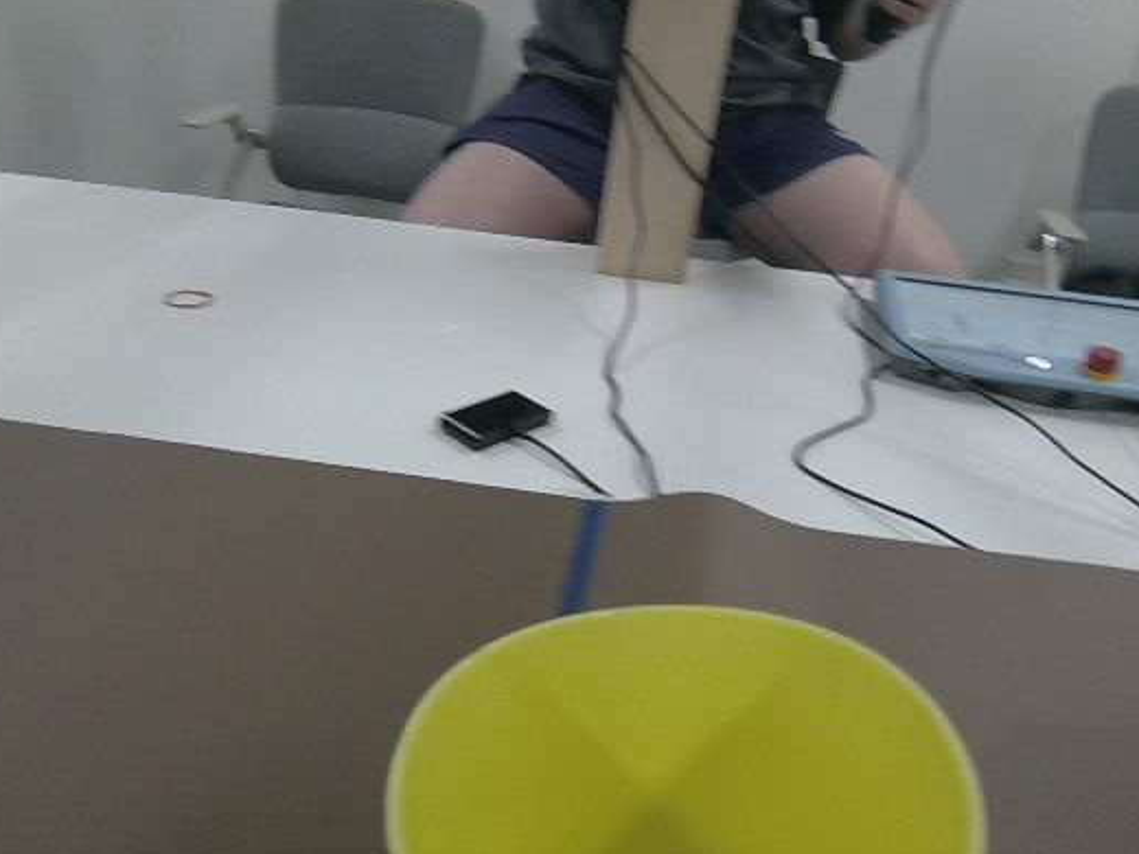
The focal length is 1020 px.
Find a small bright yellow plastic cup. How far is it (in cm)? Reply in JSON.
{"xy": [638, 769], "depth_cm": 16.1}
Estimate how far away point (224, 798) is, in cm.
30.9
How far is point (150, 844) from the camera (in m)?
0.29
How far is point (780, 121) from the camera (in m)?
1.10
